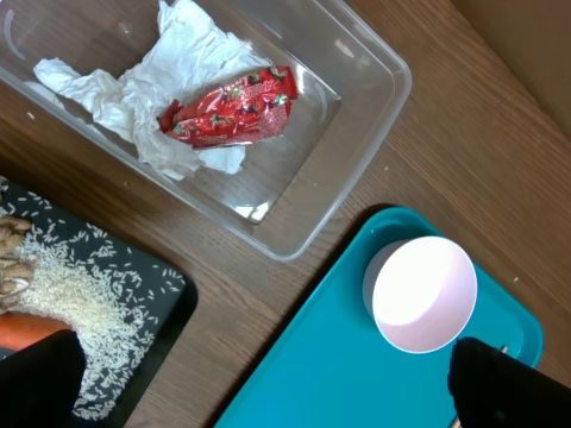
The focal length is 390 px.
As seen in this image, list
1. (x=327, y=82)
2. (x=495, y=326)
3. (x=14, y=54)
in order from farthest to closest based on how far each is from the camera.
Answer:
(x=495, y=326) > (x=327, y=82) > (x=14, y=54)

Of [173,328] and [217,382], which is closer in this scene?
[173,328]

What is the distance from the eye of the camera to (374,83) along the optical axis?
0.33 m

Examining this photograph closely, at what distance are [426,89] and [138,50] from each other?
0.29m

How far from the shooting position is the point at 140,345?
360mm

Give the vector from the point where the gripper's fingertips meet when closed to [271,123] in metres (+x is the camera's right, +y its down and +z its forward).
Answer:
(-0.007, -0.112, 0.236)

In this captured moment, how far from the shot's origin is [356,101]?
37.4 centimetres

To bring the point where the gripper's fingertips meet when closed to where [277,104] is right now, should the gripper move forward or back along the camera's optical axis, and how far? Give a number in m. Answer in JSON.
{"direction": "forward", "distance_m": 0.231}

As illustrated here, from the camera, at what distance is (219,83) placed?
33.4 cm

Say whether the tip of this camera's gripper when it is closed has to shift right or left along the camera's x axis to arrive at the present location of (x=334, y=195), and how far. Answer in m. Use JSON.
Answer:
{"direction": "right", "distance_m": 0.043}

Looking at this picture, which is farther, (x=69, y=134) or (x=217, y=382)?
(x=217, y=382)

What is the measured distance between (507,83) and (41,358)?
20.26 inches

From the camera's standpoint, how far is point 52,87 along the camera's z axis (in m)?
0.31

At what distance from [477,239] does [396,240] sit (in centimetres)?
11.2

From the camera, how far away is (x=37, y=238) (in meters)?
0.32

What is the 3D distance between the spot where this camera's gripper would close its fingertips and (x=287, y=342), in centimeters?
32.6

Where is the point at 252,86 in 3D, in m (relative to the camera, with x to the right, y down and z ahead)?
(-0.027, -0.103, 0.311)

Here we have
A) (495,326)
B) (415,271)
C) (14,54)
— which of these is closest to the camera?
(14,54)

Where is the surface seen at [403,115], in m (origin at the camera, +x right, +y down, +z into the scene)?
(0.126, -0.105, 0.418)

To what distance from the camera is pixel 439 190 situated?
1.448ft

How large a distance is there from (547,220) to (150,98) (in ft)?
1.58

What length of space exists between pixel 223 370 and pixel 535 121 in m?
0.46

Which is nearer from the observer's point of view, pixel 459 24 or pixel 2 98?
pixel 2 98

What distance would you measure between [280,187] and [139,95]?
158 mm

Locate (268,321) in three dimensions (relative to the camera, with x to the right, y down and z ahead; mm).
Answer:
(-18, 112, 400)

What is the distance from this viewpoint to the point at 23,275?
0.32m

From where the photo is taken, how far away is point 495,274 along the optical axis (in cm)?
47.6
